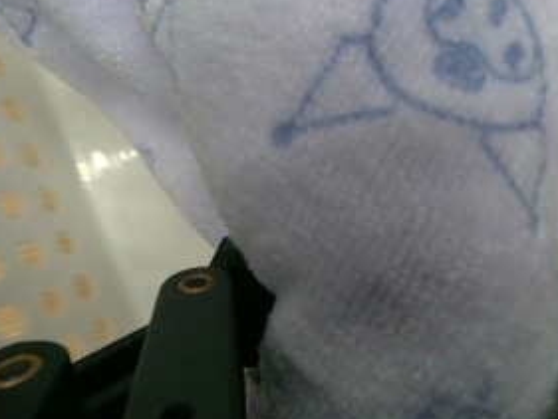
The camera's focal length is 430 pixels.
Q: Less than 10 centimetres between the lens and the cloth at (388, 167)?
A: yes
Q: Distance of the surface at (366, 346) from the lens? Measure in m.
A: about 0.062 metres
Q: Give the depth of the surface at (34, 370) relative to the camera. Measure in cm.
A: about 6.4 centimetres
